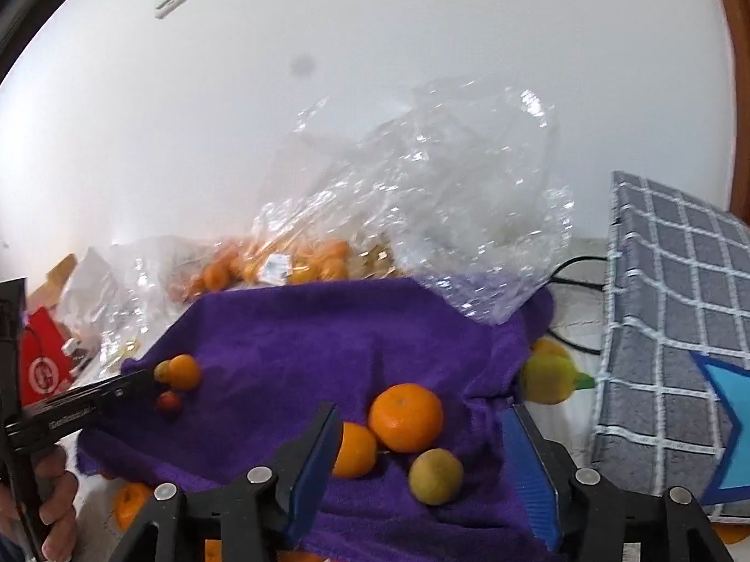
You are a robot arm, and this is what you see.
For a two-finger grasp, how wide is the orange at (404,419)? Use mm. Reply in plain English. Answer: Maybe 39 mm.
How far into the scene is the orange at (404,419), counting from the camera? Use mm. Reply in plain English. Answer: It's about 171 mm away.
For the tan round fruit at (435,473) and the towel, which is farther from the camera? Reply in plain English. Answer: The towel is the farther one.
